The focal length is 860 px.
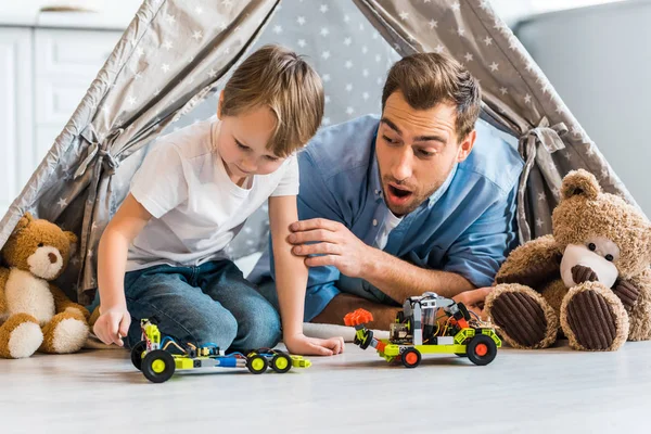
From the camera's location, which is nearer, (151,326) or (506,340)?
(151,326)

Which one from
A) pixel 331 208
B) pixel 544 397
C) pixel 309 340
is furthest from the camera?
pixel 331 208

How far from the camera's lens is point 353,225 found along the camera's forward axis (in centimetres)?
222

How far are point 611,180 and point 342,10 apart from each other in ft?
3.19

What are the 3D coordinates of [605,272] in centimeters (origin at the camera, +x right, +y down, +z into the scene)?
(63, 12, 192)

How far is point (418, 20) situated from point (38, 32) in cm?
190

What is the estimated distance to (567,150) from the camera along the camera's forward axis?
2285 mm

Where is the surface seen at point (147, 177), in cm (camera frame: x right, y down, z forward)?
(-36, -8, 174)

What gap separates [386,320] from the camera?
2158mm

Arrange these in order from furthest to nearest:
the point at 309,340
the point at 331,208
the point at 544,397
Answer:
the point at 331,208
the point at 309,340
the point at 544,397

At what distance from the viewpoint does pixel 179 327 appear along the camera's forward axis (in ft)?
5.91

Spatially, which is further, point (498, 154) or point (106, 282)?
point (498, 154)

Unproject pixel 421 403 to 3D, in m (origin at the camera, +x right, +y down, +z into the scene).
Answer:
(0.15, 0.29, 1.33)

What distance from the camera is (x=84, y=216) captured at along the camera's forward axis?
2.07m

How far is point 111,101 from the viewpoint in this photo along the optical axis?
2.03 metres

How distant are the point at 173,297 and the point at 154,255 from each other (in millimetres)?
138

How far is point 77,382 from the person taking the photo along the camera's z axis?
4.94 feet

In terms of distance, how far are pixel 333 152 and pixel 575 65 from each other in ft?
4.45

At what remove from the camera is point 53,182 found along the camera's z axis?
2018mm

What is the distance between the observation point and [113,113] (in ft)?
6.69

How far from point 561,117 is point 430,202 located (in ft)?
1.48

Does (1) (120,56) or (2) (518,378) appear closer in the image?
(2) (518,378)

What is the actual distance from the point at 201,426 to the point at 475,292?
3.37ft
